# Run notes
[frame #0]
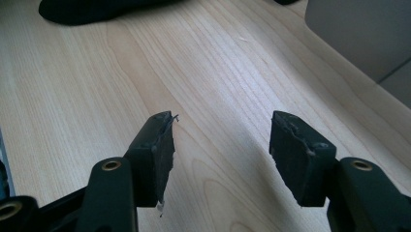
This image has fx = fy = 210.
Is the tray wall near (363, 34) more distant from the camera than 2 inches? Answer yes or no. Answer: yes
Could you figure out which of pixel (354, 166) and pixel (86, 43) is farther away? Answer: pixel (86, 43)
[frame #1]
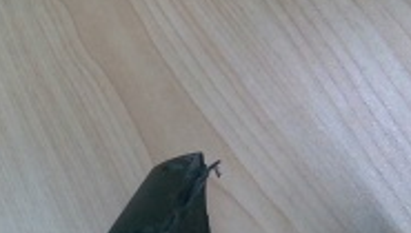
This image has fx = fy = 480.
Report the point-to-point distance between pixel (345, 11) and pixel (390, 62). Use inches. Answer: 1.0 inches
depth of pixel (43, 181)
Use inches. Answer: 6.7 inches
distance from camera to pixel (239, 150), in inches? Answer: 6.0 inches
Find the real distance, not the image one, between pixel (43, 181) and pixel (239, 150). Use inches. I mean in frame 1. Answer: 2.6 inches
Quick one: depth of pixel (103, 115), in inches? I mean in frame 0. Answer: 6.5 inches
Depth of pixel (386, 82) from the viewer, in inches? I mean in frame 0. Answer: 5.0 inches
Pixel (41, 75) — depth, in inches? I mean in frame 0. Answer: 7.4 inches
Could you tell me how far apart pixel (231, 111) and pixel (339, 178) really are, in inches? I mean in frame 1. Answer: 1.6 inches
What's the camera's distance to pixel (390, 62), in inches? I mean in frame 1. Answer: 5.9 inches
